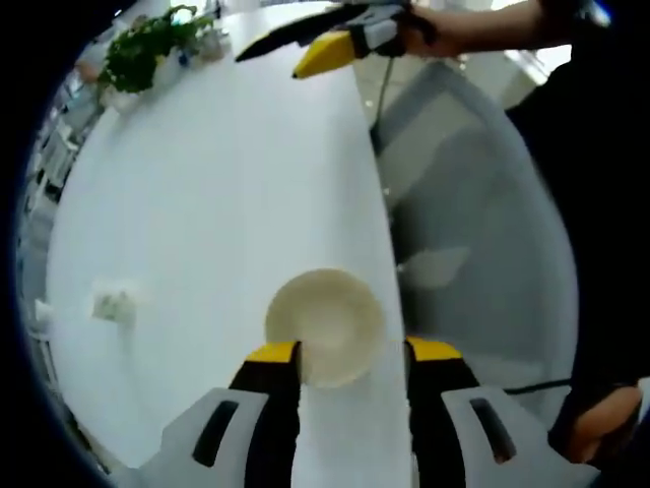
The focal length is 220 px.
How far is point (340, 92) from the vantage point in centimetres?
32.9

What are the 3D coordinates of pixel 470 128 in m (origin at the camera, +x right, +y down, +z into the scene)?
(0.143, -0.141, 0.192)

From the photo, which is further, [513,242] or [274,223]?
[274,223]

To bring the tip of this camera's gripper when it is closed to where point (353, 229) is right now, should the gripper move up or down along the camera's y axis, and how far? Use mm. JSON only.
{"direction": "up", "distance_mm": 75}

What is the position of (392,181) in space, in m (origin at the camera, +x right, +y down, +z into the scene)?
(0.066, -0.102, 0.304)

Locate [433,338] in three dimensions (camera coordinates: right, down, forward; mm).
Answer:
(101, 104, 229)

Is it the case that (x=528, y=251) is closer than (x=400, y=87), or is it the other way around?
(x=528, y=251)

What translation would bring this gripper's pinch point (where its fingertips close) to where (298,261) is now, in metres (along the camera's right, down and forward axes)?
(-0.053, -0.038, 0.114)

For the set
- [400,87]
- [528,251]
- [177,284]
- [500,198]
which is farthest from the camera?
[400,87]

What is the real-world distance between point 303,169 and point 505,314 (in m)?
0.291

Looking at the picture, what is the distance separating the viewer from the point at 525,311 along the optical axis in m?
0.140

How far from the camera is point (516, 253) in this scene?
0.527 ft

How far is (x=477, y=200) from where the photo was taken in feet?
0.661

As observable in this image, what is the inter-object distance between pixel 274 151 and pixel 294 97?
0.145 metres

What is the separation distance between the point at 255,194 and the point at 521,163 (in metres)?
0.312

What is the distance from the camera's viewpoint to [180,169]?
0.254 meters

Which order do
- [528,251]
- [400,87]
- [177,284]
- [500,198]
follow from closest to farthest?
[528,251] < [500,198] < [177,284] < [400,87]

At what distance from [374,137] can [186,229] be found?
1.027 ft

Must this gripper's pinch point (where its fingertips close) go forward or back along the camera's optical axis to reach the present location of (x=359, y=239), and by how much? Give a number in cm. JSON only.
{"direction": "forward", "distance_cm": 12.9}

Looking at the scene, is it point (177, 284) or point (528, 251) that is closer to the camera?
point (528, 251)

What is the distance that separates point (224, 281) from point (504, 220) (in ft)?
1.022

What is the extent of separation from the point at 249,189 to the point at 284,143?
89 millimetres

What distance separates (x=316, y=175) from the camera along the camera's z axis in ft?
0.887

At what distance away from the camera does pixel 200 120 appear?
286mm

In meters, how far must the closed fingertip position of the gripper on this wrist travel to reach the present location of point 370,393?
0.143

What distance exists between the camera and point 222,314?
211 millimetres

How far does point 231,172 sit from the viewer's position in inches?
10.24
